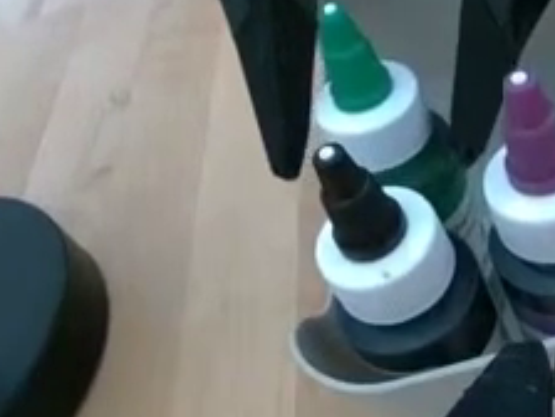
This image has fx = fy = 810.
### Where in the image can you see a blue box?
Not visible

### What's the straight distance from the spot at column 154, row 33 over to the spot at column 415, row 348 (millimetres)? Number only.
331

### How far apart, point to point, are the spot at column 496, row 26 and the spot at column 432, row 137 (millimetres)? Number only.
31

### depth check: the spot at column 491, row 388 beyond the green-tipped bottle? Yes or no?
No

